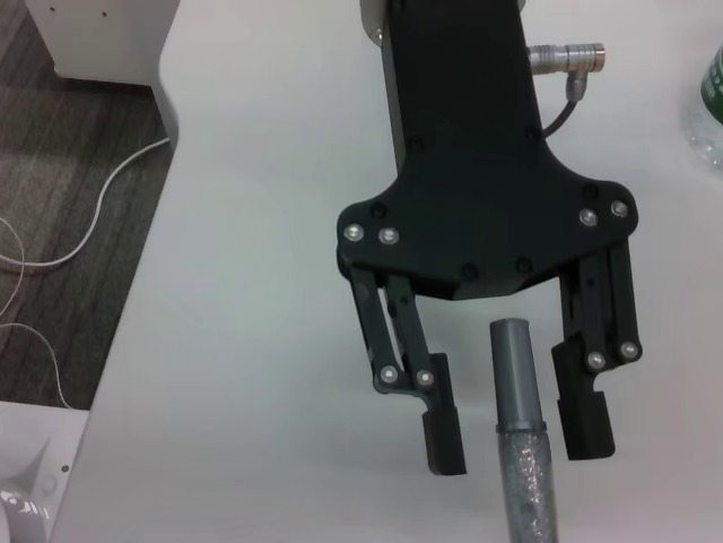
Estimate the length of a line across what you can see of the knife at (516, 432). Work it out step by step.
Actual size ≈ 1.3 cm
Edges: (497, 434), (545, 429)
Size in the image = √((545 − 497)² + (434 − 429)²) = 48 px
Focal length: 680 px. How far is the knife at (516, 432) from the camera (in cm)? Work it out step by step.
Depth = focal length × actual size ÷ size in the image = 680 × 1.3 ÷ 48 = 18.4 cm
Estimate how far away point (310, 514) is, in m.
0.26
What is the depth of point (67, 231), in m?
1.25
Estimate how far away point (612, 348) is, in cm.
18.9
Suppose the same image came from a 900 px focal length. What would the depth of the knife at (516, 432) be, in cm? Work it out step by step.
Depth = focal length × actual size ÷ size in the image = 900 × 1.3 ÷ 48 = 24.4 cm
